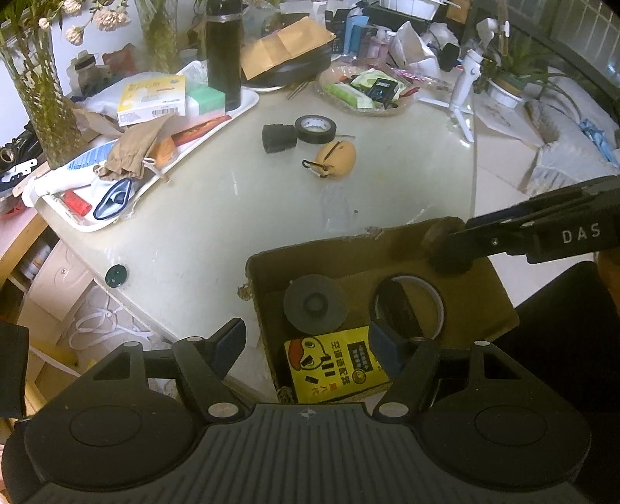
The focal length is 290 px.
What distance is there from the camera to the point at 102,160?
335 mm

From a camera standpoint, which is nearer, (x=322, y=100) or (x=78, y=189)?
(x=78, y=189)

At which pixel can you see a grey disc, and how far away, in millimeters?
[314, 306], 248 millimeters

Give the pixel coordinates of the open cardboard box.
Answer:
(391, 248)

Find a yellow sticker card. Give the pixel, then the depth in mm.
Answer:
(333, 362), 212 mm

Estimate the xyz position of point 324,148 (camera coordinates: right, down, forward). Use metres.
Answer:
(0.024, -0.156, 0.391)

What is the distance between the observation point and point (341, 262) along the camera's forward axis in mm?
284

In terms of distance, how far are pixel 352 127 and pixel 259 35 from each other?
427 millimetres

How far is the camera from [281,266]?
0.254m

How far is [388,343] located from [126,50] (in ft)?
3.136

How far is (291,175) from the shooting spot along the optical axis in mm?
405

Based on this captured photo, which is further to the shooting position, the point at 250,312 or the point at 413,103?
the point at 413,103

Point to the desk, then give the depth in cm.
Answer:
[217, 217], 35.3 cm

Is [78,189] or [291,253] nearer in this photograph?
[291,253]

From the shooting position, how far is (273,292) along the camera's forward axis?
279 mm

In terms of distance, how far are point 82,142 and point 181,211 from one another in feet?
0.892

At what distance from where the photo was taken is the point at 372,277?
31.1 centimetres

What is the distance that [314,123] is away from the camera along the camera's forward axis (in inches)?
18.76

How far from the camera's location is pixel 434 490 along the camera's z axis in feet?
0.110

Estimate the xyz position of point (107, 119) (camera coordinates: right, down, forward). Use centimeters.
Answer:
(-31.1, -21.5, 32.9)

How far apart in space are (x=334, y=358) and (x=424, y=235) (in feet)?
0.550
